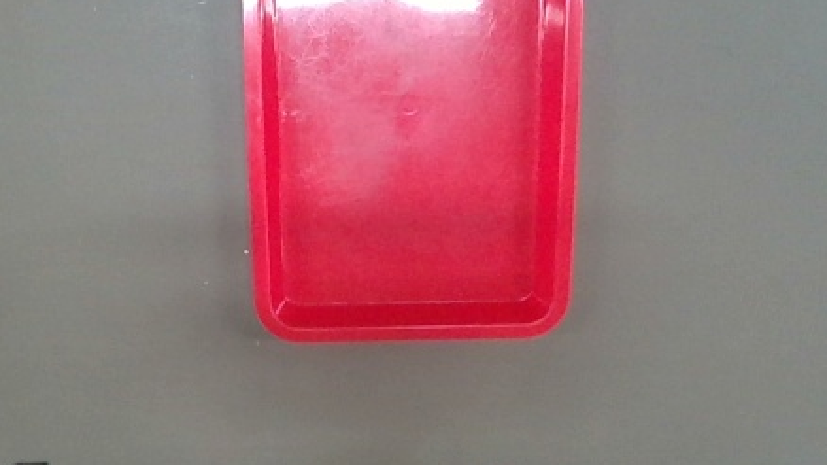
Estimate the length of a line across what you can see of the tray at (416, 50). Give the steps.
Actual size ≈ 26.4 cm
Edge pixels: (247, 135), (577, 129)
Size in pixels = √((577 − 247)² + (135 − 129)²) = 330 px
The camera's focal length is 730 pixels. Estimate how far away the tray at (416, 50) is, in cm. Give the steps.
Distance = focal length × actual size / size in pixels = 730 × 26.4 / 330 = 58.4 cm
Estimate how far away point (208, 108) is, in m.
0.609
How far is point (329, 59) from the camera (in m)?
0.599
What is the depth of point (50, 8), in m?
0.593
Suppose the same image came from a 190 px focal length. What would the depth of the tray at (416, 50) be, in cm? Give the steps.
Distance = focal length × actual size / size in pixels = 190 × 26.4 / 330 = 15.2 cm
